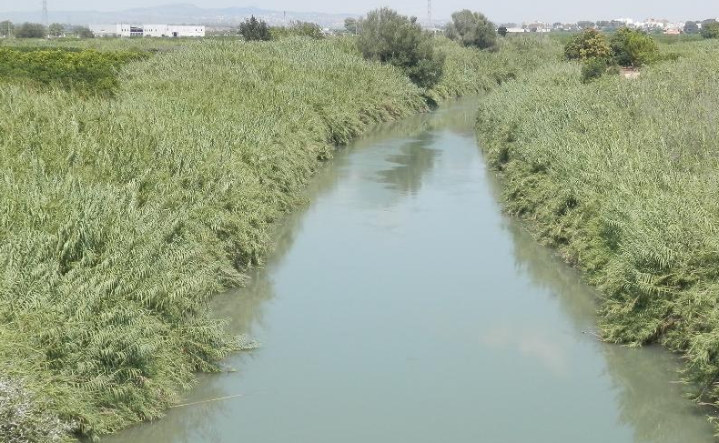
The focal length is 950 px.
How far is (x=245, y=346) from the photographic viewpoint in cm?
1140

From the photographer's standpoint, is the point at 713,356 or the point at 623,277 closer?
the point at 713,356

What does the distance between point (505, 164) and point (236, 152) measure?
29.2 ft

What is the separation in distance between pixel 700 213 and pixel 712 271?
41.9 inches

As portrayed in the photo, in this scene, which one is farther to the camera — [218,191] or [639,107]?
[639,107]

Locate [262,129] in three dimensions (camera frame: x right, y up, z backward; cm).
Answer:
(-203, 194, -2003)

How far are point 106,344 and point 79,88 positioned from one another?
15.7 metres

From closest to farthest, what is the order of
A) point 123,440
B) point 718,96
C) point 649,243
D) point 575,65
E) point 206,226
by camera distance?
point 123,440 → point 649,243 → point 206,226 → point 718,96 → point 575,65

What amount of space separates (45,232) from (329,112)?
19198 millimetres

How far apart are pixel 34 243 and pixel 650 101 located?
46.0 ft

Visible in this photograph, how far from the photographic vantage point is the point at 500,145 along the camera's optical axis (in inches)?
996

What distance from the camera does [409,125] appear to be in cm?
3671

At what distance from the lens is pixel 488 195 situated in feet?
72.7

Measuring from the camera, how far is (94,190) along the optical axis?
36.5ft

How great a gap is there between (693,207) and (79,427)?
24.0 feet

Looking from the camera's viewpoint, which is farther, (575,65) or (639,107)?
(575,65)

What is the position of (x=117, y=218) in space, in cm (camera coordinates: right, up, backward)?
(-264, 4, -1060)

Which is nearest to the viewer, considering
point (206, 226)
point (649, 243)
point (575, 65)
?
point (649, 243)

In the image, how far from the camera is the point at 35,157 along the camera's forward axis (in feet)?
40.5

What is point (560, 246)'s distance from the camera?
52.3ft

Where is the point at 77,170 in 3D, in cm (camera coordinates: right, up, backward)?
(-362, 66, -1245)

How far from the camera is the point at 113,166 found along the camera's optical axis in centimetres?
1321

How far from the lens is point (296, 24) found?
7042 centimetres
